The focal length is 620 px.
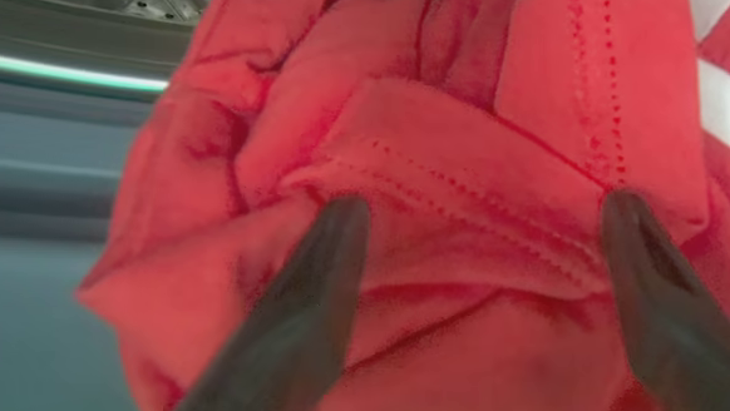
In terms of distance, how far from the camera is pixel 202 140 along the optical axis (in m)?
0.08

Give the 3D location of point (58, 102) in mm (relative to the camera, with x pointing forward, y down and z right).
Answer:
(135, -21, -61)

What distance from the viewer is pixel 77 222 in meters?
0.12

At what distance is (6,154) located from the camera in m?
0.13

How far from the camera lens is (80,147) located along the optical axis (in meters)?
0.13

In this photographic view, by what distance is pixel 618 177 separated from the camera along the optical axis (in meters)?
0.07

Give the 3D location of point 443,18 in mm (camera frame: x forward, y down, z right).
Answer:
(82, -26, 11)

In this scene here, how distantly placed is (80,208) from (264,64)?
0.199 feet

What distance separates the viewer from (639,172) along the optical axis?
2.74 inches

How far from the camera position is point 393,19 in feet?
0.27

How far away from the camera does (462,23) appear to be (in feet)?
0.27

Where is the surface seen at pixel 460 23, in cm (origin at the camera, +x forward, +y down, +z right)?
(8.2, -2.5, 1.3)

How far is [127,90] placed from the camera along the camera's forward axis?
5.45 inches
